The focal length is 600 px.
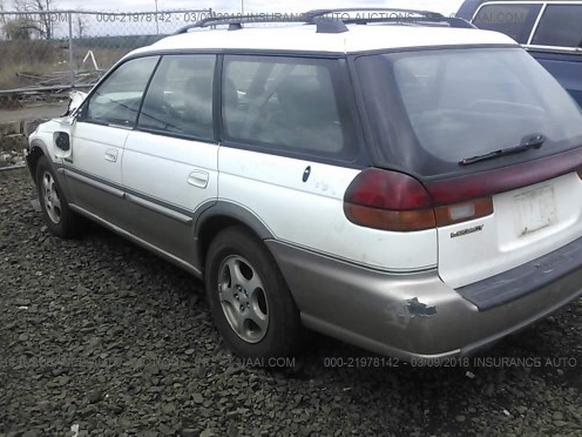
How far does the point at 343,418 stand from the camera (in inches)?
107

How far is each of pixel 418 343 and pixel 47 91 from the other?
293 inches

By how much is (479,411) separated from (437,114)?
4.50ft

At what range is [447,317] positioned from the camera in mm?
2298

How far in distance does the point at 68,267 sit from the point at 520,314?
3.33 metres

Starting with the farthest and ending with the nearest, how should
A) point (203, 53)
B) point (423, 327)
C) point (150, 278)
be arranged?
1. point (150, 278)
2. point (203, 53)
3. point (423, 327)

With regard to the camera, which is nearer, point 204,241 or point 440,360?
point 440,360

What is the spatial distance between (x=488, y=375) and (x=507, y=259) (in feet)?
2.50

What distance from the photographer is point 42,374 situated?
3.18 metres

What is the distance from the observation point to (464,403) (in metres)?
2.79

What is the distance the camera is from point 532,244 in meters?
2.65

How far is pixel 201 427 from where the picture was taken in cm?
271

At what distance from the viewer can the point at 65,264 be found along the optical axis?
4595 millimetres

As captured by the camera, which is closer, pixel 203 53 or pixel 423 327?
pixel 423 327

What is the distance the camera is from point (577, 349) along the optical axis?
3198 millimetres

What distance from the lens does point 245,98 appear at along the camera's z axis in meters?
3.09

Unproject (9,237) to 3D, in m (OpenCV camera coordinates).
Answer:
(-2.39, 0.17, 5.22)

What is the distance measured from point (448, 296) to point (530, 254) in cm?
58

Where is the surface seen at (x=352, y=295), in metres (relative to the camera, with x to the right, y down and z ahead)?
(0.25, 0.31, 2.44)

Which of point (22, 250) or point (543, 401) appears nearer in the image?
point (543, 401)

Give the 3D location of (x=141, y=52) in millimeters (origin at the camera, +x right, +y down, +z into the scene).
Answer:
(-984, -1094, 4010)

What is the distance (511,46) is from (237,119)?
4.94ft

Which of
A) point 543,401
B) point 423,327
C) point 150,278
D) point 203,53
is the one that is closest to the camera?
point 423,327
